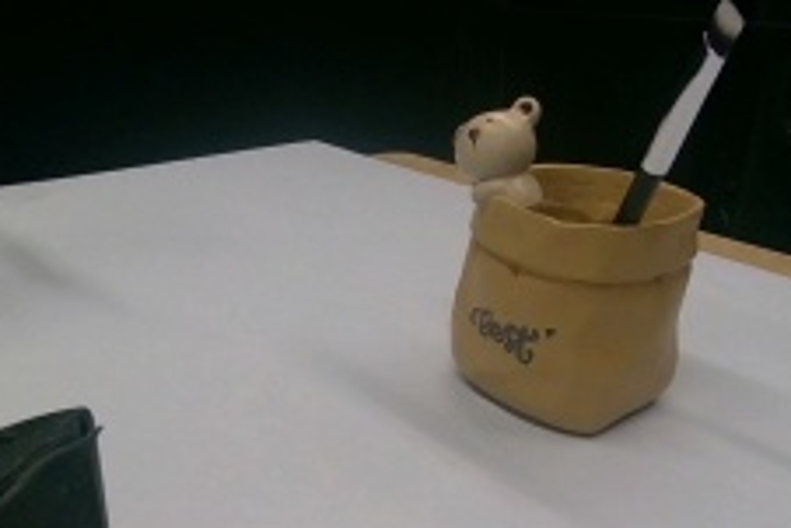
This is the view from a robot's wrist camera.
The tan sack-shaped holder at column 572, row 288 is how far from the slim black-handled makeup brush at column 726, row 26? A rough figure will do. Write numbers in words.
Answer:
Nine centimetres
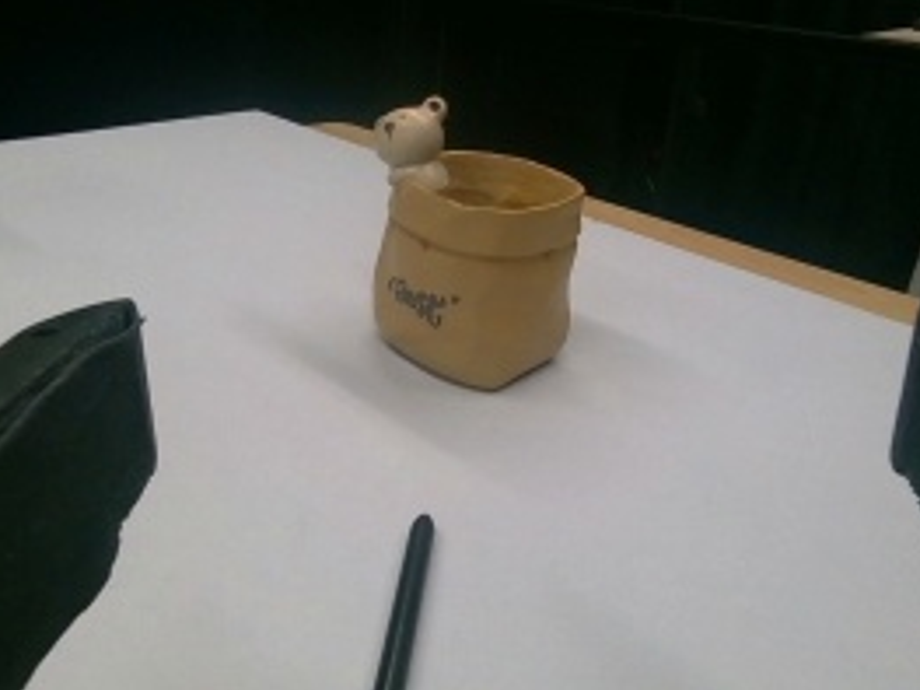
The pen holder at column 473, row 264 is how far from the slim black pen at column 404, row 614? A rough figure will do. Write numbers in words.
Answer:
Thirteen centimetres
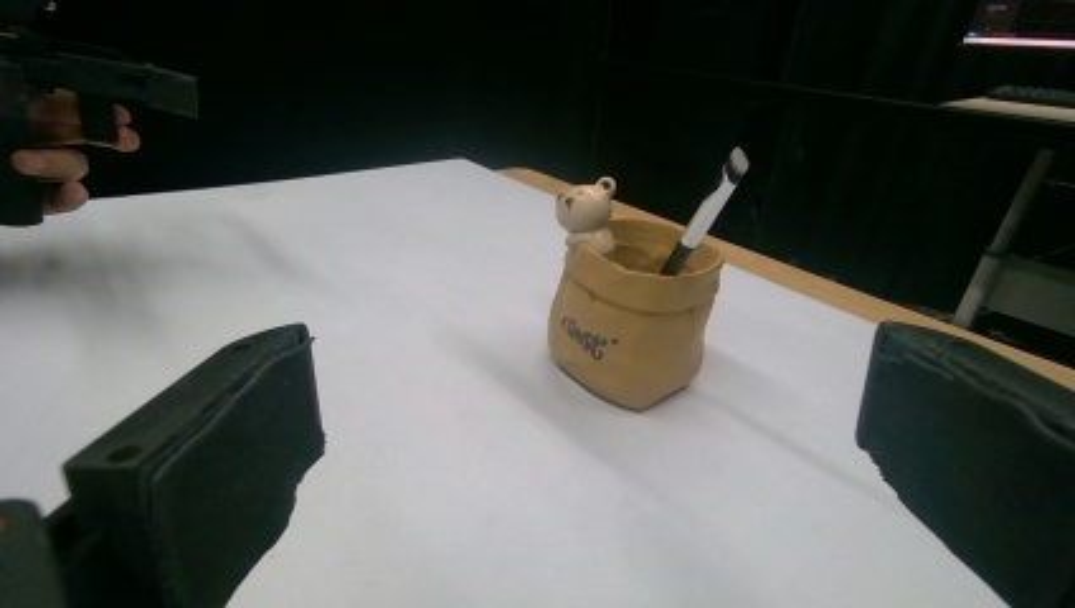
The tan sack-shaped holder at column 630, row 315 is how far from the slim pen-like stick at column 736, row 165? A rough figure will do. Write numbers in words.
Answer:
Nine centimetres
